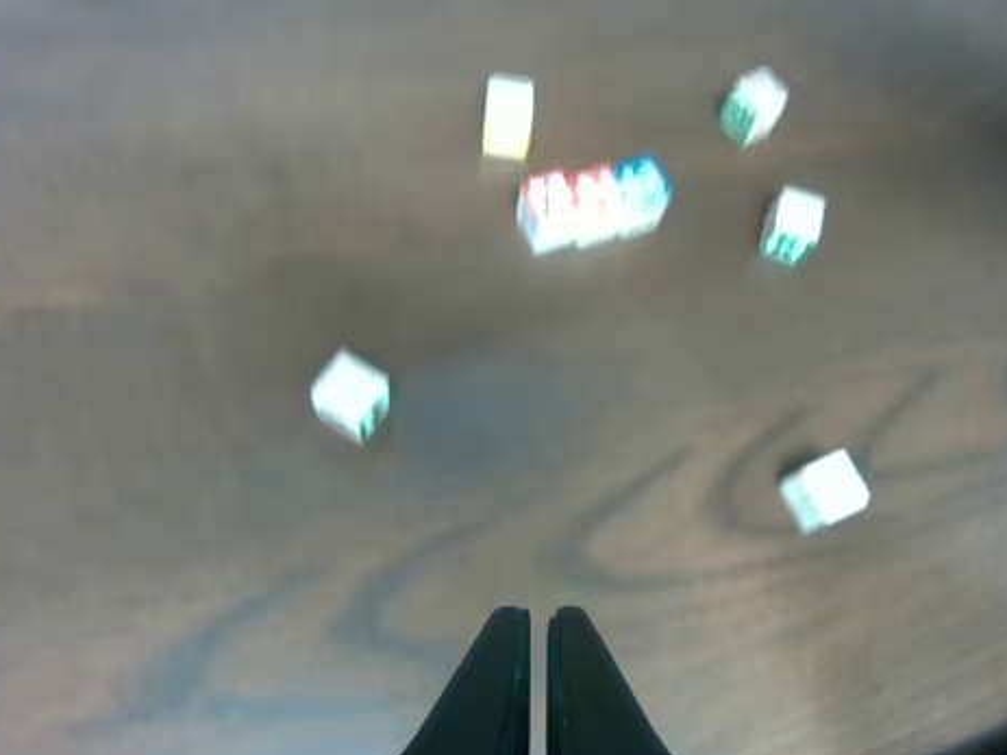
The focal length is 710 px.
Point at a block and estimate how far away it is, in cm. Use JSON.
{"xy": [351, 381], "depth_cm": 37.0}
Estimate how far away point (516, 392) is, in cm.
41.3
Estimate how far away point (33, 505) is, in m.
0.35
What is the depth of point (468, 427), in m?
0.40
